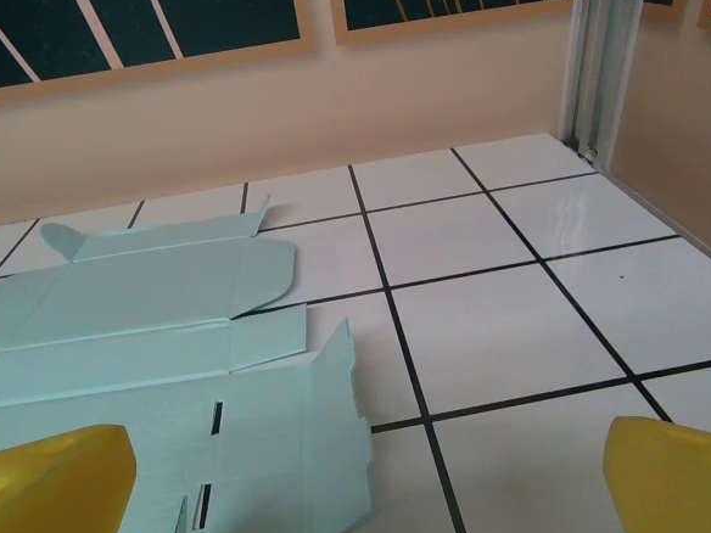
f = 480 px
[request] Please determine how far apart the paper box at (149, 363) and point (59, 364) are. Measure in millimetres. Reply in plain English.
[reply] Measured in 3D, the distance from the paper box at (149, 363) to point (59, 364) is 59 millimeters.
[request] Please determine how far apart point (147, 133) and point (698, 119) are. Measure in millimetres. Reply in plain English.
[reply] Measured in 3D, the distance from point (147, 133) to point (698, 119) is 465 millimeters.
[request] Please determine how far apart point (660, 448) and point (363, 411) are. Measure in millimetres. Reply in plain English.
[reply] Measured in 3D, the distance from point (660, 448) to point (363, 411) is 164 millimeters.
[request] Please determine how far apart point (407, 114) and point (687, 185) are. Measure in millimetres. Reply in plain English.
[reply] Measured in 3D, the distance from point (407, 114) to point (687, 185) is 246 millimeters.
